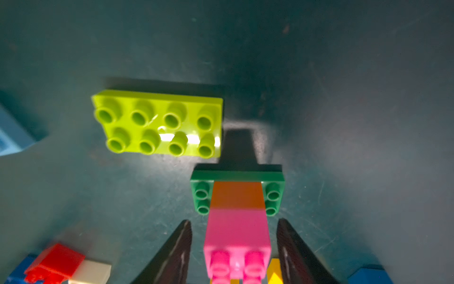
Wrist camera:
Q: How far ahead, along the approach direction, is the orange brick seen at (237, 194) from the gripper fingers in centimetres? Answer in JSON.
A: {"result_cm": 1.0}
Q: Report the horizontal and vertical correction that brings the gripper in line with the orange brick seen at (237, 194). (Unit: centimetres) Answer in JSON. Use signs: + is left and up.
A: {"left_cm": -0.4, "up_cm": 1.7}
Q: Which ways, and how much each, should the gripper shift so its fingertips land on the dark-green plate seen at (201, 194) in centimetres? Answer in JSON. Use signs: + is left and up and forward.
A: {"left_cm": 2.0, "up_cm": 0.8, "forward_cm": 2.0}
Q: Check the distance from my fingertips to the pink brick seen at (237, 236). (Unit: centimetres) Answer in JSON.
A: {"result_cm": 1.9}
